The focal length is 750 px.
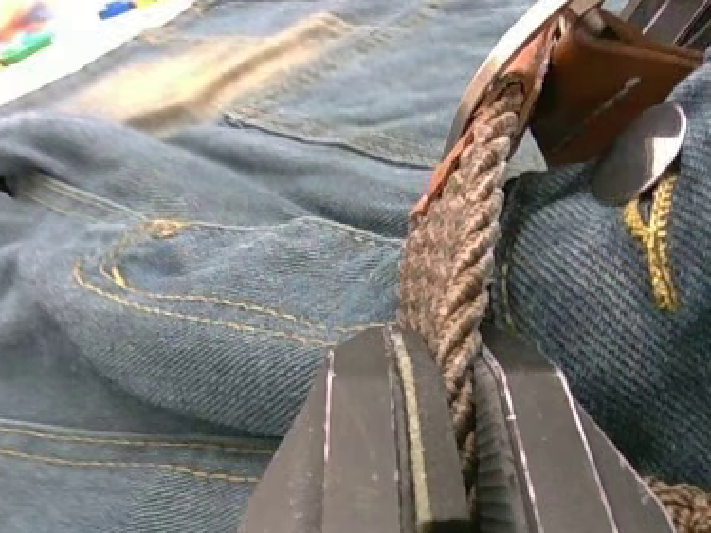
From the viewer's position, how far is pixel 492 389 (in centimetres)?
7.4

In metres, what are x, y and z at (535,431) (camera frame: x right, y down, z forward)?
(0.017, 0.015, 0.068)

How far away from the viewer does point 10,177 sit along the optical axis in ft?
1.02

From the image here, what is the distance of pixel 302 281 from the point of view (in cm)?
18.3

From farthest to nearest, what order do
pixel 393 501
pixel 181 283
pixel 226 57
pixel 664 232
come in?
pixel 226 57
pixel 181 283
pixel 664 232
pixel 393 501

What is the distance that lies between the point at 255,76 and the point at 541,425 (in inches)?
12.64

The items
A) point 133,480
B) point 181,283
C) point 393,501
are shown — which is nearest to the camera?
point 393,501

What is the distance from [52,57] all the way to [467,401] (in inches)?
23.21

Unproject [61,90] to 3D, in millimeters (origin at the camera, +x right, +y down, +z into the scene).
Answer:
(-175, -104, 459)

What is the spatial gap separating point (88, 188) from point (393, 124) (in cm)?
11.7

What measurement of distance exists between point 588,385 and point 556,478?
0.111 ft

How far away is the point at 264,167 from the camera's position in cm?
26.4

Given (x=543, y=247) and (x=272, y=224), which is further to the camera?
(x=272, y=224)

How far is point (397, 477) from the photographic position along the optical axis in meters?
0.06

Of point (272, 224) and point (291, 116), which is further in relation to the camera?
point (291, 116)

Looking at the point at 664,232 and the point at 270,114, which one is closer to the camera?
the point at 664,232

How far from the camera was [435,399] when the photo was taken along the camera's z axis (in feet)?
0.24

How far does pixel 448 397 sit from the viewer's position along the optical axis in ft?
0.24

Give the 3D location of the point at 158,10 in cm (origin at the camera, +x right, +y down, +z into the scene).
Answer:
(-15.6, -20.3, 61.2)

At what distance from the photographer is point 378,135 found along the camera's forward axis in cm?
26.5

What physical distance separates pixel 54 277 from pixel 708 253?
0.633 ft

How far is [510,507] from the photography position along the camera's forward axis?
0.06 meters
